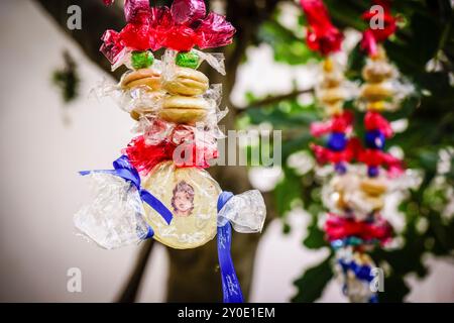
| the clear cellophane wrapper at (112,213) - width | 5 cm |
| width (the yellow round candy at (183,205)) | 5 cm |
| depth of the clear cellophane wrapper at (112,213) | 45 cm |
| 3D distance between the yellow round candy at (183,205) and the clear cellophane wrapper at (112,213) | 5 cm |
